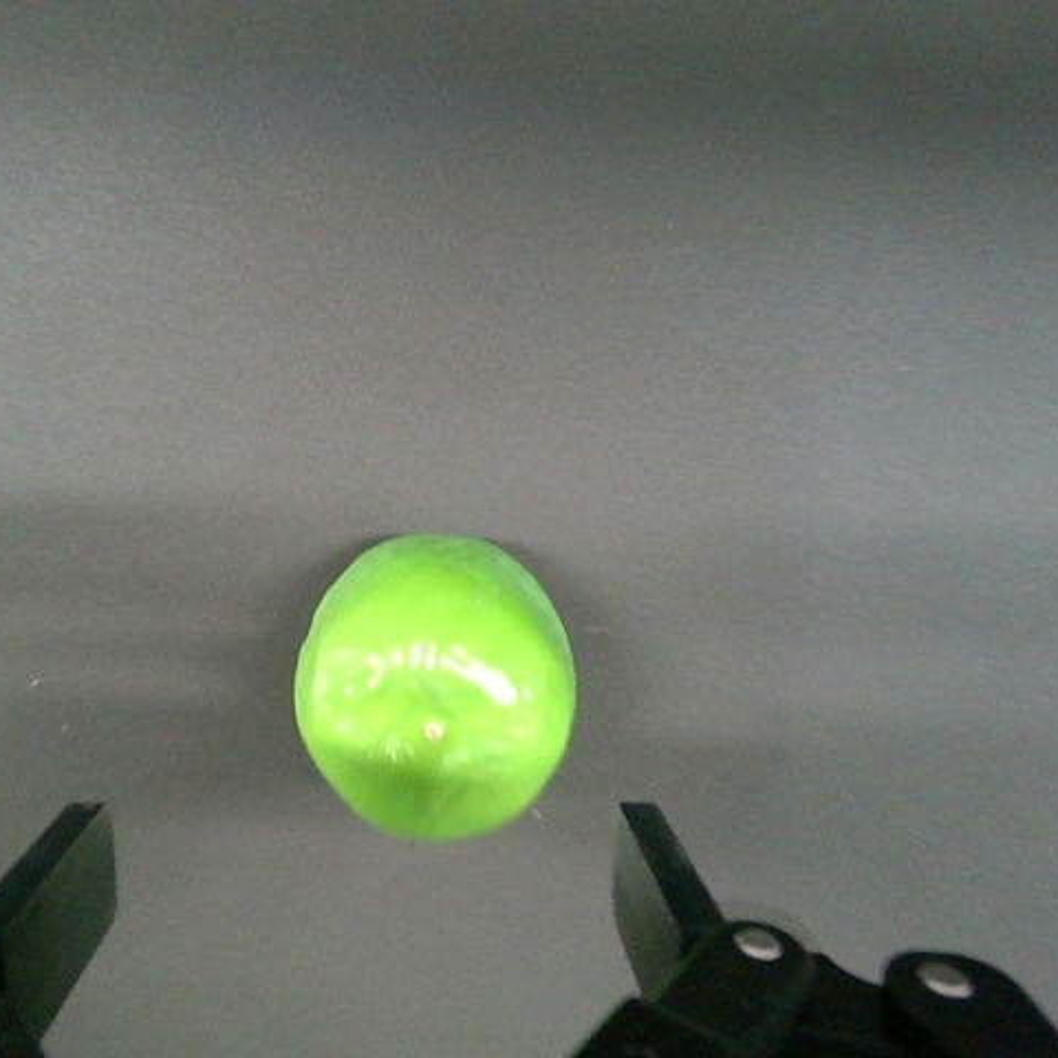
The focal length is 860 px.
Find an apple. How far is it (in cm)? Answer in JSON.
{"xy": [435, 686], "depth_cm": 19.7}
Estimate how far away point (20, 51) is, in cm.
23.5
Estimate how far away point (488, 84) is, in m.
0.23
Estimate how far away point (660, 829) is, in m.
0.14
